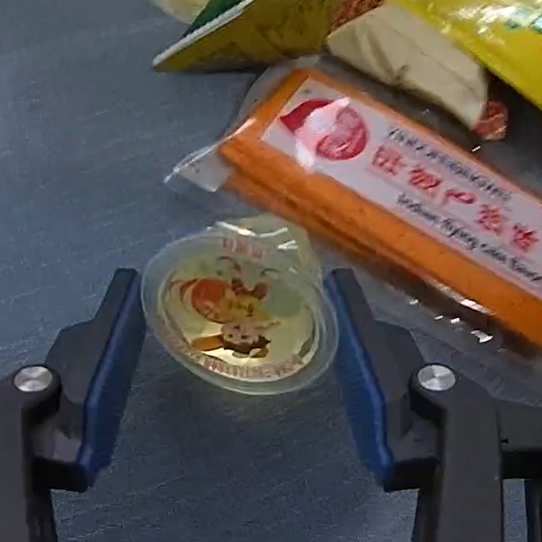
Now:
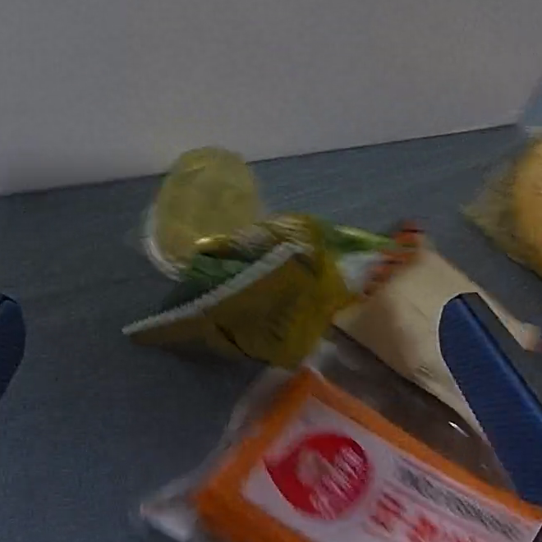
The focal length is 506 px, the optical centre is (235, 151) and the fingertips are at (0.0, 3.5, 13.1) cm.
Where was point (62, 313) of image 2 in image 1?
[95, 51]
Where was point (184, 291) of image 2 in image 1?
[217, 8]
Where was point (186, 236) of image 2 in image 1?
out of view
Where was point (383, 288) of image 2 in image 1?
[362, 17]
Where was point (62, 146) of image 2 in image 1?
out of view
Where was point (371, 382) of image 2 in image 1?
[360, 80]
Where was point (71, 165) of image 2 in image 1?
out of view
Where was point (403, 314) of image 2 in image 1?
[379, 32]
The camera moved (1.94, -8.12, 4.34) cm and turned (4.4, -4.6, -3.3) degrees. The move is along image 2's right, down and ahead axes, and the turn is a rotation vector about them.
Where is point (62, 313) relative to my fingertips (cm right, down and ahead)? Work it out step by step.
Same point in image 1: (95, 51)
Lens distortion: too large to triangulate
Depth by eye ≈ 15.4 cm
Right of the camera ≈ -5.7 cm
Down from the camera ≈ 5.3 cm
Offset = (right, down, depth) − fingertips = (-5.7, 5.3, 15.4) − (0.0, 3.5, 13.1) = (-5.7, 1.8, 2.3) cm
Between the fingers? no
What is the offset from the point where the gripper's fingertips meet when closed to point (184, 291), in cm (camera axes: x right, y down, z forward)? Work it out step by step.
Same point in image 1: (217, 8)
Lens distortion: small
With the camera's turn undone = (217, 8) rotated by (-4.4, 4.6, 3.3) degrees = (265, 49)
Disparity in y = 49 − 291 = -242 px
Pixels from centre = 49 − 151 = -102 px
Depth = (focal length × move down − pixels from centre × move ahead) / disparity = (506 × (-8.12) − (-102) × 4.34) / (-242) = (-4108.72 − (-442.68)) / (-242) = -3666.04 / (-242) = 15.1 cm
Right of the camera = (x − centre x) × depth / focal length = (184 − 235) × 15.1 / 506 = -1.5 cm
Down from the camera = (y − centre y) × depth / focal length = (291 − 151) × 15.1 / 506 = 4.2 cm
Offset = (right, down, depth) − fingertips = (-1.5, 4.2, 15.1) − (0.0, 3.5, 13.1) = (-1.5, 0.7, 2.0) cm
Between the fingers? no
